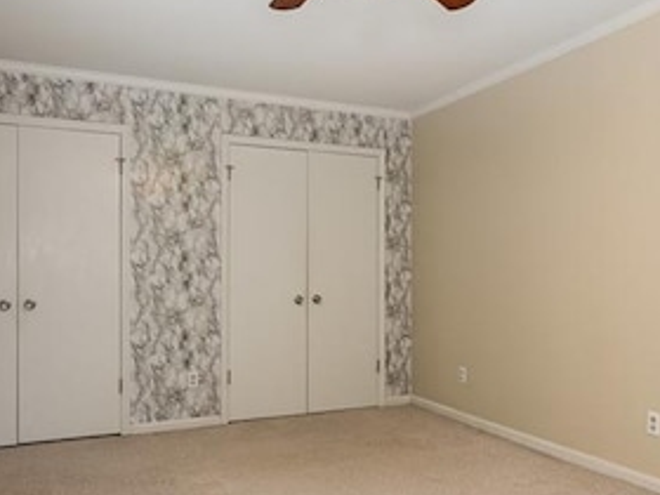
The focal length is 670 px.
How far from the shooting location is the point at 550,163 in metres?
4.01

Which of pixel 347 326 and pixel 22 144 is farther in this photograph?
pixel 347 326

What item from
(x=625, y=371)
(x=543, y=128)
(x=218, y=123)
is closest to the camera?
(x=625, y=371)

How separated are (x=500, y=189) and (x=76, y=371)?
3.09 m

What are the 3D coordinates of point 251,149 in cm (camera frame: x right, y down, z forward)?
(-57, -72, 505)

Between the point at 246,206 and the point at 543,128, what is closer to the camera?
the point at 543,128

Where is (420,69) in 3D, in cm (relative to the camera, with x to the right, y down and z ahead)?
(61, -116, 443)

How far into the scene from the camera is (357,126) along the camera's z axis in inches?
213

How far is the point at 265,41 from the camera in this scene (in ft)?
12.9

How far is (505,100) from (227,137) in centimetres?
200

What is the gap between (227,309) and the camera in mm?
4926

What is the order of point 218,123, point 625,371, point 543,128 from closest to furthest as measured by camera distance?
1. point 625,371
2. point 543,128
3. point 218,123

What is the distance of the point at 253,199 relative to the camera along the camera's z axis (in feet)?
16.5

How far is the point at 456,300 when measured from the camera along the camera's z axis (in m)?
4.93

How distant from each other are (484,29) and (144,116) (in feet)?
7.92

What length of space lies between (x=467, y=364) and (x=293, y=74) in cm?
237

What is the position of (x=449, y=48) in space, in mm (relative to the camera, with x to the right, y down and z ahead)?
(725, -1183, 4022)

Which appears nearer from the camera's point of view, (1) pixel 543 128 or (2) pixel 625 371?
(2) pixel 625 371

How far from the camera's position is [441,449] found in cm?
411

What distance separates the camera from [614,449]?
3457 mm

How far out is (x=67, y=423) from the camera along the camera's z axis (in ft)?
14.7

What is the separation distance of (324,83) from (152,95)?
1213 mm

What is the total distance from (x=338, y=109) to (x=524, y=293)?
2143mm
